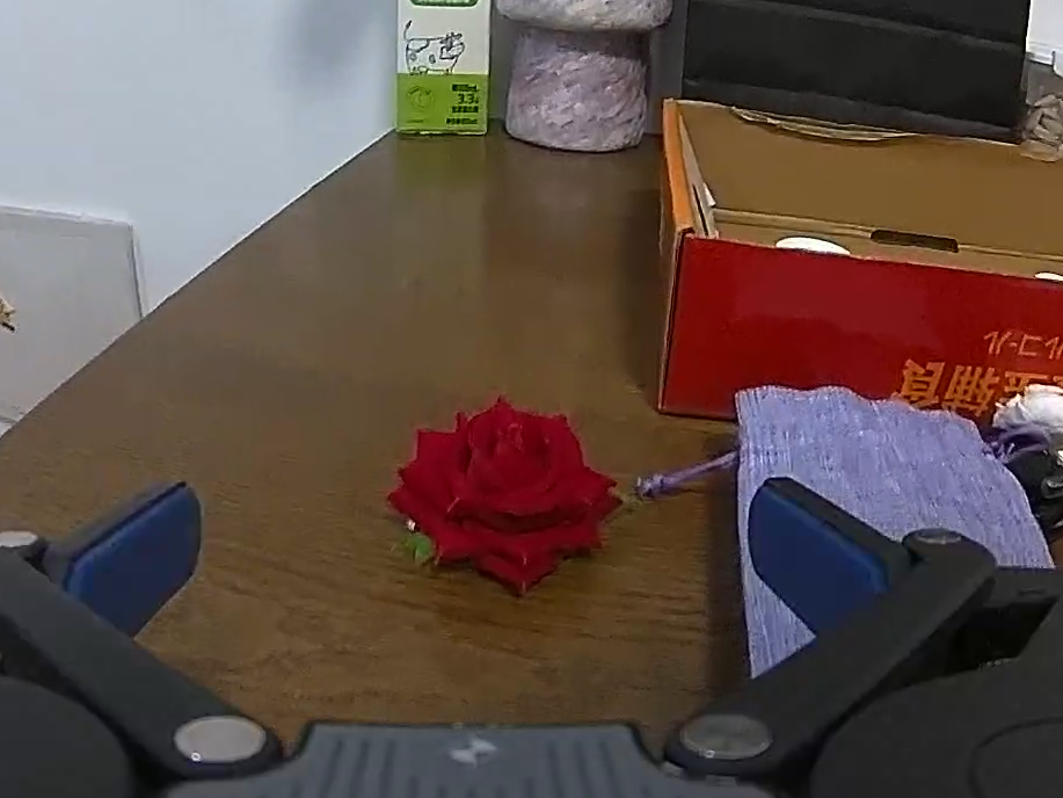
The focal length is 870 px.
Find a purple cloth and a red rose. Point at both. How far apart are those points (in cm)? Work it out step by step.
Purple cloth: pixel (898, 468), depth ≈ 23.0 cm
Red rose: pixel (505, 493), depth ≈ 23.2 cm
Gap in the image plane ≈ 11.7 cm
Depth gap = 23.2 − 23.0 = 0.2 cm
Total distance = √(gap in the image plane² + depth gap²) = √(11.7² + 0.2²) = 11.7 cm
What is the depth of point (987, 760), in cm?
5.0
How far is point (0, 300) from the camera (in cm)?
102.9
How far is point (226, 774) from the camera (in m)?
0.056
